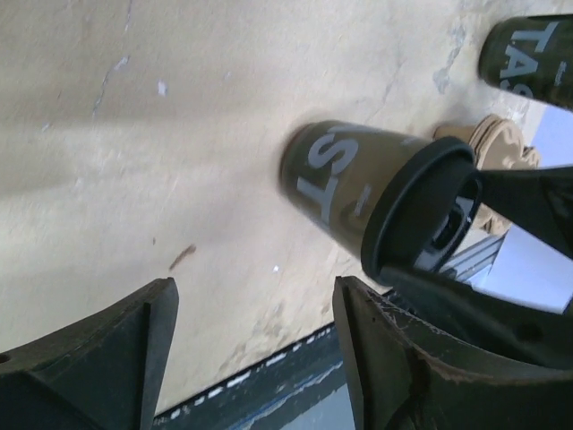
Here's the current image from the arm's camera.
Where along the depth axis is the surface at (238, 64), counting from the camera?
Approximately 20.5 centimeters.

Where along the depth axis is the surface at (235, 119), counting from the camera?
Approximately 21.8 centimeters.

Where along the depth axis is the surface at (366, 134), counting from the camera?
Approximately 22.0 centimeters.

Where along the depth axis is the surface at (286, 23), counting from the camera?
Approximately 21.5 centimeters.

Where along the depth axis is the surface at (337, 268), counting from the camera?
Approximately 36.7 centimeters.

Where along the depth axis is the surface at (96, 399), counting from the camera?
Approximately 8.2 centimeters.

